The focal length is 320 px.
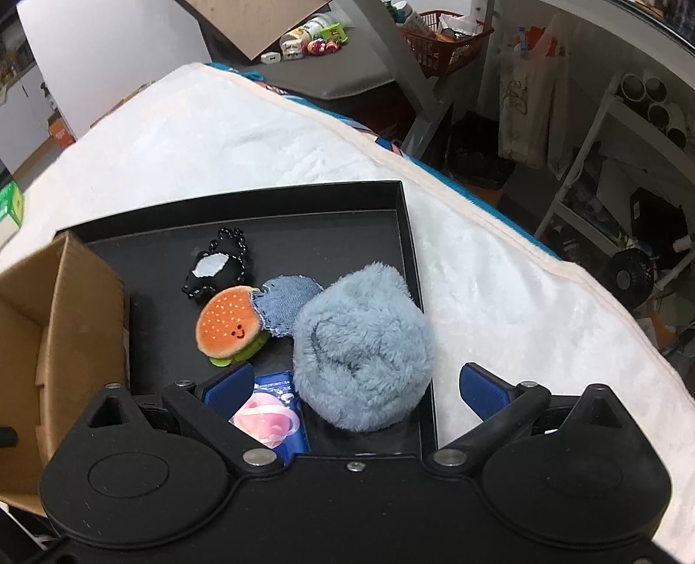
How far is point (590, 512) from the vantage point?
0.033 m

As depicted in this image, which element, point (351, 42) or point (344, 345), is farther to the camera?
point (351, 42)

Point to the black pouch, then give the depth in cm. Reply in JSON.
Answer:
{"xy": [215, 269], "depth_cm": 23.8}

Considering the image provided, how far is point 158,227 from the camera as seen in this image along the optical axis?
285mm

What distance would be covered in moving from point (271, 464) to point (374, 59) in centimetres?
68.7

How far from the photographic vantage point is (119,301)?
20.9 centimetres

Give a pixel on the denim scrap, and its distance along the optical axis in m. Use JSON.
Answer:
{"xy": [285, 306], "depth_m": 0.208}

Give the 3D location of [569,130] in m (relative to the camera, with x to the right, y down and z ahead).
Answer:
(0.373, -0.273, 0.425)

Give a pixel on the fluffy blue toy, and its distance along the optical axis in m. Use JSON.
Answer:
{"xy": [365, 347], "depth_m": 0.160}

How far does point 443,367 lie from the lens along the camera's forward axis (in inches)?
8.36

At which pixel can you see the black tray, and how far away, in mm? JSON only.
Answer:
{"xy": [403, 226], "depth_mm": 253}

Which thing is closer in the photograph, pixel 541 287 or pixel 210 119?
pixel 541 287

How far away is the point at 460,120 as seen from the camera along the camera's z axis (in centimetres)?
65.0

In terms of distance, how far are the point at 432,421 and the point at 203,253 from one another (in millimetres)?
222

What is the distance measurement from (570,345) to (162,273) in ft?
1.152

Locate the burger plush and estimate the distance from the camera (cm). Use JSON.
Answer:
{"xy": [230, 326], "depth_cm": 20.3}

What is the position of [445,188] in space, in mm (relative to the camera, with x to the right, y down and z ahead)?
(83, -92, 284)

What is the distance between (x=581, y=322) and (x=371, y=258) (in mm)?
179

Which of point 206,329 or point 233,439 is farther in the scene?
point 206,329

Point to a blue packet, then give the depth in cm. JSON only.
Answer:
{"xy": [278, 416], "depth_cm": 18.3}

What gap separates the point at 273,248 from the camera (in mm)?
268

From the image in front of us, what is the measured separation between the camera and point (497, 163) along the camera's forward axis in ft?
1.903

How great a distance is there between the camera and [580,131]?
1.368ft
